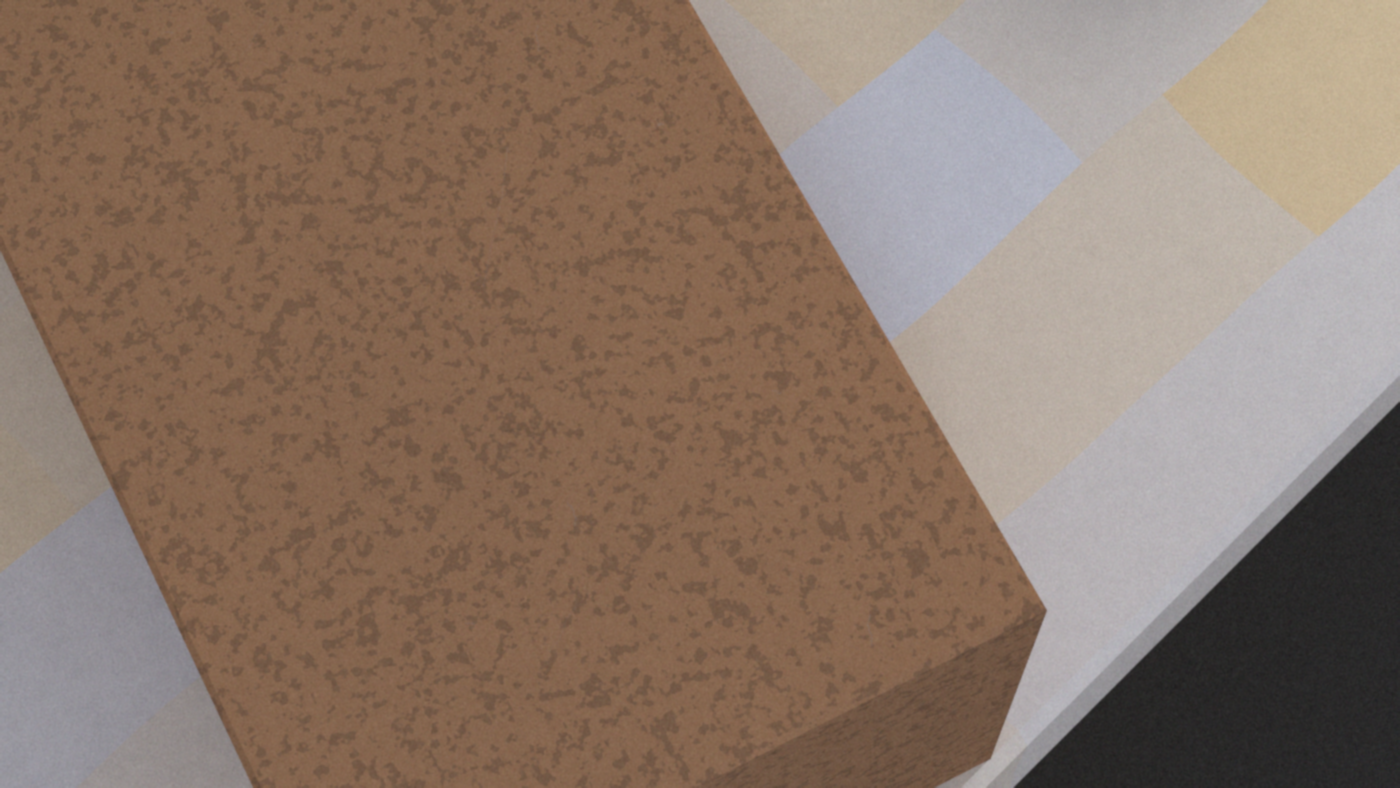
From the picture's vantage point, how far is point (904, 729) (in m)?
0.332

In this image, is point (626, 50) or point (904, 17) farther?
point (904, 17)

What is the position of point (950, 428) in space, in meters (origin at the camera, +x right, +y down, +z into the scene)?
(0.034, 0.005, 0.391)

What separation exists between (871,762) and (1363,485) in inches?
29.70

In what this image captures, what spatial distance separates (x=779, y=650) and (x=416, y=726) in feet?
0.130

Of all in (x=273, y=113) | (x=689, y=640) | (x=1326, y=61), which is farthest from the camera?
(x=1326, y=61)

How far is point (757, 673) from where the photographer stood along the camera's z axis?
31.1cm

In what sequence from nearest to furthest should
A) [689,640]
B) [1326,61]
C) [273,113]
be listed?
1. [689,640]
2. [273,113]
3. [1326,61]

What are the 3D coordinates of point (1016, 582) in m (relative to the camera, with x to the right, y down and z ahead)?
(0.034, 0.020, 0.315)

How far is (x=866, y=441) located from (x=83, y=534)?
0.119 metres

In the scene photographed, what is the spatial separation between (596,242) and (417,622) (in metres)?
0.049

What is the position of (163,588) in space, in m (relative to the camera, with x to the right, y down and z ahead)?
(-0.058, 0.021, 0.315)

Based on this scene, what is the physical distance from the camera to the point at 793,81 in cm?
41.0

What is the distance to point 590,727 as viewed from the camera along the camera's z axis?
0.309m

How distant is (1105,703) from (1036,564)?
2.161 feet

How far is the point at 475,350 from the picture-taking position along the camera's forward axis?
32.5 centimetres

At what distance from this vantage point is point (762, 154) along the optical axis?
334 millimetres

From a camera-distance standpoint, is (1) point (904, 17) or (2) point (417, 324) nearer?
(2) point (417, 324)

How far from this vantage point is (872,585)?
1.034 ft

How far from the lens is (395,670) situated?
0.311 m

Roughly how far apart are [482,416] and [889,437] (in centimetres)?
4.5

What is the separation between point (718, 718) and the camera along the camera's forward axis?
0.309m
